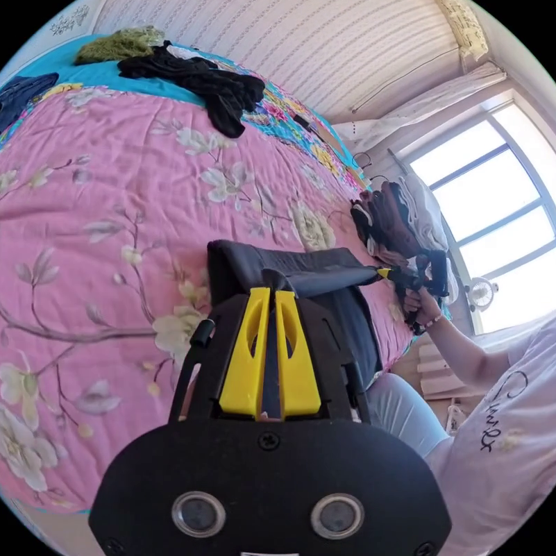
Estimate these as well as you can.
The point at <420, 199> — depth?
A. 0.323m
B. 0.556m
-> B. 0.556m
The point at <369, 142> — depth?
A. 0.977m
B. 2.470m
C. 3.926m
D. 1.554m
-> D. 1.554m
The point at <257, 174> — depth?
A. 0.051m
B. 0.209m
C. 0.424m
D. 0.104m
-> C. 0.424m
The point at <372, 307> — depth?
A. 0.536m
B. 0.888m
-> A. 0.536m
The point at <180, 335> — depth?
A. 0.199m
B. 0.428m
-> A. 0.199m
